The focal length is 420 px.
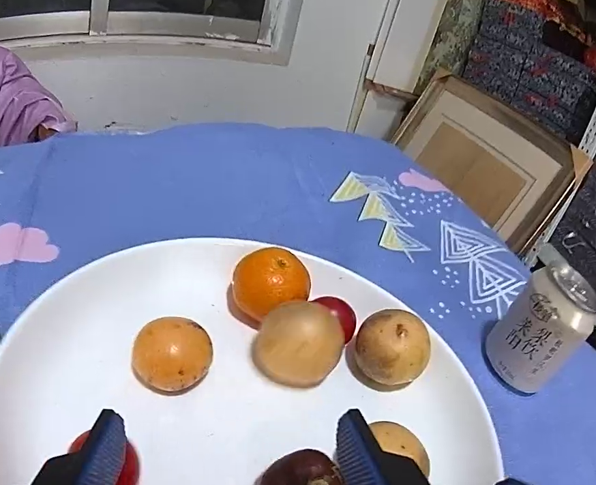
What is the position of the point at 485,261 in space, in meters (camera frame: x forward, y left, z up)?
(0.412, -0.198, -0.013)

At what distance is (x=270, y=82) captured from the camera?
129.9 cm

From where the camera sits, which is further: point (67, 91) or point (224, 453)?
point (67, 91)

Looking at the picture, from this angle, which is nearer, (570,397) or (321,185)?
(570,397)

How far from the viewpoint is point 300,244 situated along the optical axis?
351 mm

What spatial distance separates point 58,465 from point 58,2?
4.477 ft

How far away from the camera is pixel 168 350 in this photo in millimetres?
186

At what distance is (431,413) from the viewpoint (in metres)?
0.23

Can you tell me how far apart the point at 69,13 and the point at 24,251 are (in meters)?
1.14

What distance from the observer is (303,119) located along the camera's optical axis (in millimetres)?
1431

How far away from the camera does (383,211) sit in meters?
0.42

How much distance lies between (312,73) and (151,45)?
0.53m

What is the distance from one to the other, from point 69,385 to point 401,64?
1.50 metres

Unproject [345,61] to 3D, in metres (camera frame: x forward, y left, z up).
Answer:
(1.355, -0.180, 0.630)

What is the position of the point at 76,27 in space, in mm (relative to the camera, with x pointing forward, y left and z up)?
(1032, 627, 691)

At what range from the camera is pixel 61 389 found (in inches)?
6.65

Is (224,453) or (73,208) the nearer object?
(224,453)

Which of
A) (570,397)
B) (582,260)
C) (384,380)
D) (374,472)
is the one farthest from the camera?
(582,260)

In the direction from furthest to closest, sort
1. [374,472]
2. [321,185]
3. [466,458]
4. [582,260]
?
1. [582,260]
2. [321,185]
3. [466,458]
4. [374,472]

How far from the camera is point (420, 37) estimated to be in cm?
134.6

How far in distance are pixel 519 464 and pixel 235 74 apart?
125.5 cm

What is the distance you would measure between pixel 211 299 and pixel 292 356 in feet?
0.24

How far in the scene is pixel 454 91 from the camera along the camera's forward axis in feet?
4.36
